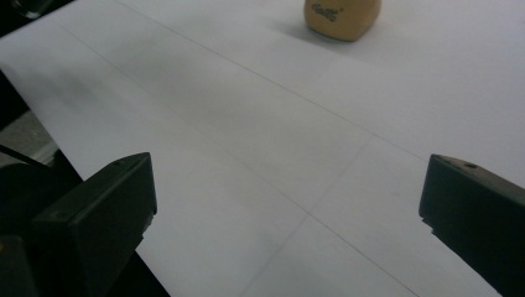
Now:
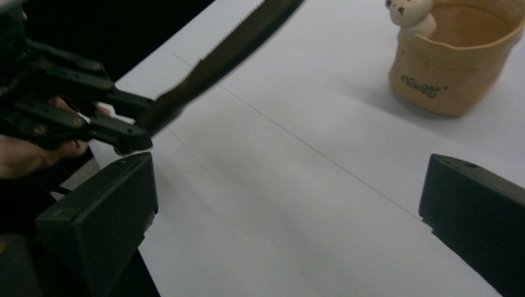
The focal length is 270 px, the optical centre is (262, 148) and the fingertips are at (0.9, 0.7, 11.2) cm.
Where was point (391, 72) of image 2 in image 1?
[305, 5]
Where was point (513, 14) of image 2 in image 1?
out of view
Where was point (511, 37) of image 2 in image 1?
out of view
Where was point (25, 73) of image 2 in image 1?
out of view
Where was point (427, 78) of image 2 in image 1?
[329, 2]
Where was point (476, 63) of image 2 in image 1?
out of view
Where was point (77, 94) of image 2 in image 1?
out of view
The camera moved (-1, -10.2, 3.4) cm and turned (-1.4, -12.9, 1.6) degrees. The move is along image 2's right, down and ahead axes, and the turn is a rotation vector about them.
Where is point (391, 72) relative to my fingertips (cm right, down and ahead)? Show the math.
In image 1: (305, 5)
Lens distortion: small
Corrected for the turn = (305, 5) rotated by (1.4, 12.9, -1.6) degrees = (367, -15)
Disparity in y = -15 - 72 = -87 px
Pixels from centre = -15 - 148 = -163 px
Depth = (focal length * move down - pixels from centre * move ahead) / disparity = (270 * (-10.2) - (-163) * 3.4) / (-87) = (-2754 - (-554.2)) / (-87) = -2199.8 / (-87) = 25.3 cm
Right of the camera: about 12.3 cm
Down from the camera: about -7.2 cm
Offset = (right, down, depth) - fingertips = (12.3, -7.2, 25.3) - (0.9, 0.7, 11.2) = (11.4, -7.9, 14.1) cm
Between the fingers? no
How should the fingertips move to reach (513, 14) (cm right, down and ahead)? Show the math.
In image 1: out of view, so can't triangulate
Estimated depth: about 19.1 cm
Right of the camera = (x - centre x) * depth / focal length = (513 - 262) * 19.1 / 270 = 17.8 cm
Down from the camera = (y - centre y) * depth / focal length = (14 - 148) * 19.1 / 270 = -9.5 cm
Offset = (right, down, depth) - fingertips = (17.8, -9.5, 19.1) - (0.9, 0.7, 11.2) = (16.9, -10.2, 7.9) cm
Between the fingers? no
